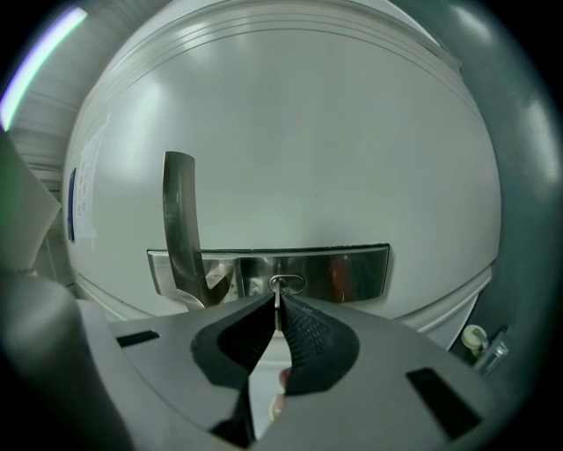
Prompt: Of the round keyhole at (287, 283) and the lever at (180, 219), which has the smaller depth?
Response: the lever

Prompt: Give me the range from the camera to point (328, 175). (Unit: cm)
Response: 13.6cm

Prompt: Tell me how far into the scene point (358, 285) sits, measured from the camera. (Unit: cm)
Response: 13.7cm

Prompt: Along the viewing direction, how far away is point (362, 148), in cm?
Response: 13.2cm

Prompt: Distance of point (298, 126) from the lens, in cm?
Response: 13.1cm

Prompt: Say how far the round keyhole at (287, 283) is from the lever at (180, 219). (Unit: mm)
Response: 114mm

